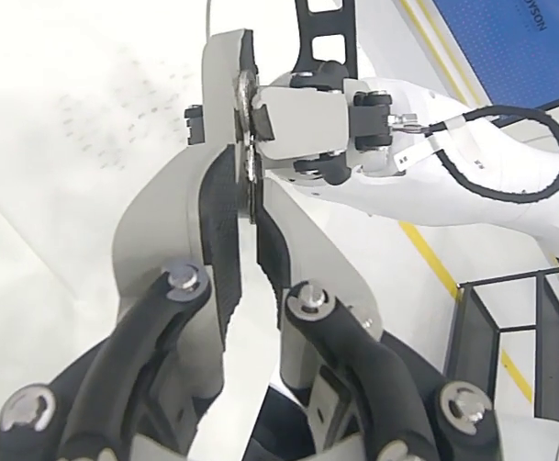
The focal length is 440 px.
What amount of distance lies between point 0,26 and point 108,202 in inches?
5.37

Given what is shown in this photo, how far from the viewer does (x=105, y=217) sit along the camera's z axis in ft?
0.991

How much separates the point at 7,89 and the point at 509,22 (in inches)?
128.66

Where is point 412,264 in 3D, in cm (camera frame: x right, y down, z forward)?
(63.3, 15.7, 213.7)

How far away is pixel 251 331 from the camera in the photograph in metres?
0.391

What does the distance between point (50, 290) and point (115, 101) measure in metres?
0.147

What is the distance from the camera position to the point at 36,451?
0.064 metres

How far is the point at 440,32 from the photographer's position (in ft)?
9.795

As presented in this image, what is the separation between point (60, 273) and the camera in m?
0.273

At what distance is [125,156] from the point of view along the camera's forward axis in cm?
32.2

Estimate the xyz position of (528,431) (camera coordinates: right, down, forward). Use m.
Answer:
(0.241, 0.194, 0.442)

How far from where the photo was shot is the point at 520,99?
312.9 cm

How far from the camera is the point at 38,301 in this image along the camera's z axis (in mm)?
261

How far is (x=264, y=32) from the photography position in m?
0.489

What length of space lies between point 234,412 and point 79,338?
0.146m

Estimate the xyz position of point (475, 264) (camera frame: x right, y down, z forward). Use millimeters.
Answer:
(1187, 206, 2726)
